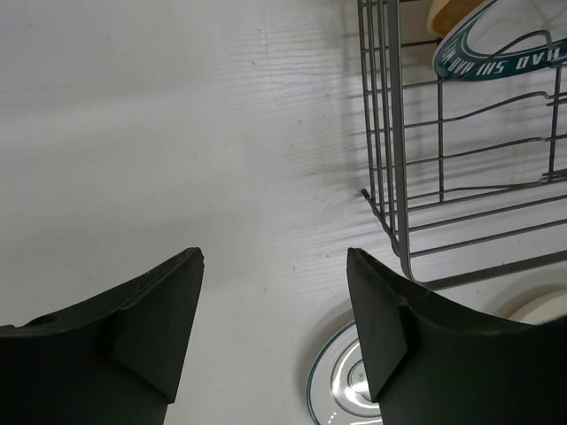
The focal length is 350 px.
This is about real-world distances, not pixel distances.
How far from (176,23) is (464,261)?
340 mm

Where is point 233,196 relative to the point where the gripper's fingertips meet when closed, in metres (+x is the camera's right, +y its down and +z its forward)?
(-0.038, -0.034, 0.142)

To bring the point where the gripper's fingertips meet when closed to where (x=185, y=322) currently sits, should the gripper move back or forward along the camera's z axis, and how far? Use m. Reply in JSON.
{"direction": "back", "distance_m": 0.023}

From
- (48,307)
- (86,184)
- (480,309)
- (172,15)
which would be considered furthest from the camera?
(480,309)

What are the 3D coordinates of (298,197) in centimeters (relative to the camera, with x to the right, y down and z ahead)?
(1.0, -1.8, 30.2)

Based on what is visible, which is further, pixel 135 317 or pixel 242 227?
pixel 242 227

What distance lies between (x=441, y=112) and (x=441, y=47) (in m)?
0.094

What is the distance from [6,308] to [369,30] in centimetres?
36.9

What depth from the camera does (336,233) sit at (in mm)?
319

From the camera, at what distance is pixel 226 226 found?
297 mm

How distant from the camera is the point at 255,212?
0.299 m

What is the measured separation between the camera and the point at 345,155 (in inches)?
11.76

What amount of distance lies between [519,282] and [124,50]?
440 millimetres

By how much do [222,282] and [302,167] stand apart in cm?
12.5

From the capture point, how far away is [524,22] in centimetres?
27.4

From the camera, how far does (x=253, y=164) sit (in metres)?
0.286

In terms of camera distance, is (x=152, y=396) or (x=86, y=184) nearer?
(x=152, y=396)

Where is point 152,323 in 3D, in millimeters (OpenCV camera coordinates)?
(-37, 29, 96)

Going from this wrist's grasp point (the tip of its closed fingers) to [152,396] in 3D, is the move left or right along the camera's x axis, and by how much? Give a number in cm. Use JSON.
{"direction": "left", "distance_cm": 3.1}

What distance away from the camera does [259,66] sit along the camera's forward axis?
265mm

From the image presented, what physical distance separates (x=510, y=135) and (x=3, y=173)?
42.7 cm

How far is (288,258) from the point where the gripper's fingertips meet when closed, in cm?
16.9

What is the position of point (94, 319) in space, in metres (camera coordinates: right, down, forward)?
(-0.042, 0.022, 0.074)

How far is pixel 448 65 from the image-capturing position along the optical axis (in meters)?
0.253

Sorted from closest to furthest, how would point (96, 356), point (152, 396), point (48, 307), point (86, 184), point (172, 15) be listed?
point (96, 356)
point (152, 396)
point (172, 15)
point (86, 184)
point (48, 307)

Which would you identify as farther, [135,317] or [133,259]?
[133,259]

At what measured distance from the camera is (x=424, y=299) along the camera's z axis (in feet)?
0.285
